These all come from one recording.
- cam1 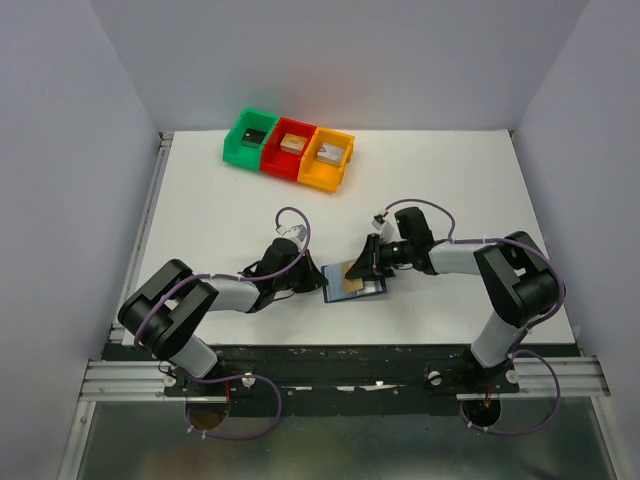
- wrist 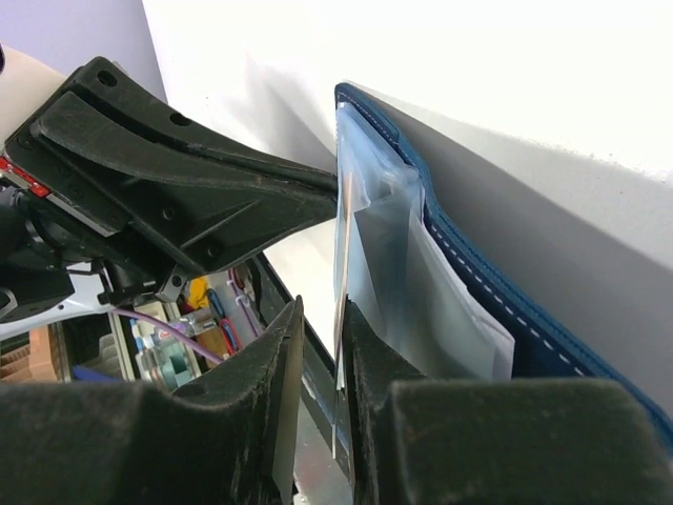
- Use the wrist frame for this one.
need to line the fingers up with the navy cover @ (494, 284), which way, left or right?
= right
